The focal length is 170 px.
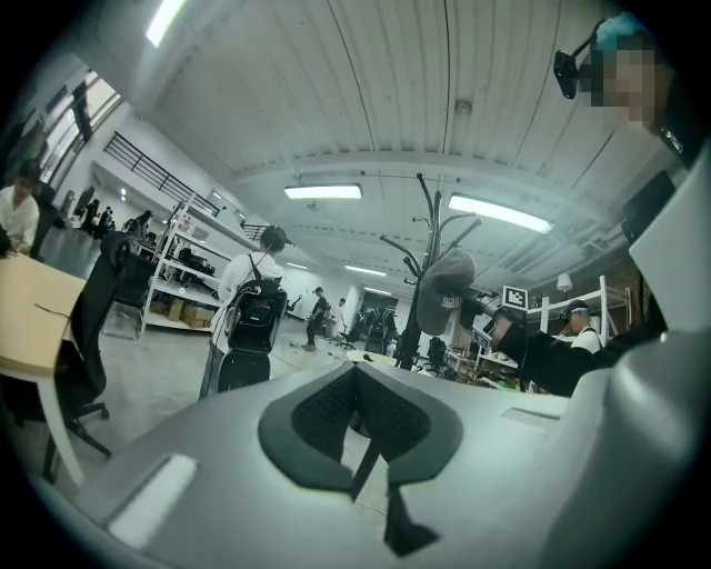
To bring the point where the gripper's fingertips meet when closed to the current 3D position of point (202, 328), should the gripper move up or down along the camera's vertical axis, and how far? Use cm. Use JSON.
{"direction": "down", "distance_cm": 72.6}

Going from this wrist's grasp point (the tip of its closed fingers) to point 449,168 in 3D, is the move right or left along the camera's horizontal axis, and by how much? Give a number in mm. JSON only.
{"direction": "right", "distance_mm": 885}

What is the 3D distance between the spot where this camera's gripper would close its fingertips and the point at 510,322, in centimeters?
36.9

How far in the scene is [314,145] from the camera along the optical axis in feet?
5.457

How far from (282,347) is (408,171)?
4019 millimetres

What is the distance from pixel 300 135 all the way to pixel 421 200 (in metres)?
1.765

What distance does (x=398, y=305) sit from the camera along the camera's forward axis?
5.338 m

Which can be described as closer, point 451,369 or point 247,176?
point 247,176

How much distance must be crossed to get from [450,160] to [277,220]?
156.96 inches

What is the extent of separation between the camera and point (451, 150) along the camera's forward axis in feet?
4.201

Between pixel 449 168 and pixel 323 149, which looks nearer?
pixel 449 168

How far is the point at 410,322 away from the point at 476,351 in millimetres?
4807

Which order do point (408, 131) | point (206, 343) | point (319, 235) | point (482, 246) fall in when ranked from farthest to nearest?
1. point (319, 235)
2. point (482, 246)
3. point (206, 343)
4. point (408, 131)

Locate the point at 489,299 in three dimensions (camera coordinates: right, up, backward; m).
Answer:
(0.311, -0.041, -0.334)

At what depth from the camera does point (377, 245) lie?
3.652 metres

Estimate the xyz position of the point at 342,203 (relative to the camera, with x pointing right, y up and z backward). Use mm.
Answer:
(-236, 1352, -2743)

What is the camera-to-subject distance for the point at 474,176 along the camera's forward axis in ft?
4.164

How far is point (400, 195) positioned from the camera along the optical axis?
2156mm

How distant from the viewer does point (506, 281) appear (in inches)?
132.72

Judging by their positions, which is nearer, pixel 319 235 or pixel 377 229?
pixel 377 229

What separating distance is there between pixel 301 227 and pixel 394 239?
2.342 meters

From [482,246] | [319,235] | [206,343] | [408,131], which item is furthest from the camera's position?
[319,235]

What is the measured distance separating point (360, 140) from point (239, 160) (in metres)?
2.120

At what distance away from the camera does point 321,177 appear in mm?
2208

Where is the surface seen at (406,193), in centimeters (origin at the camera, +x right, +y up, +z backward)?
(67.8, 120.7, -209.7)

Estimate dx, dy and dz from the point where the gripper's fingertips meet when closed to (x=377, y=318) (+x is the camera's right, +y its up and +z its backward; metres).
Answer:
(0.377, -0.621, -2.950)

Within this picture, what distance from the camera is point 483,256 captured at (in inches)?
111.41
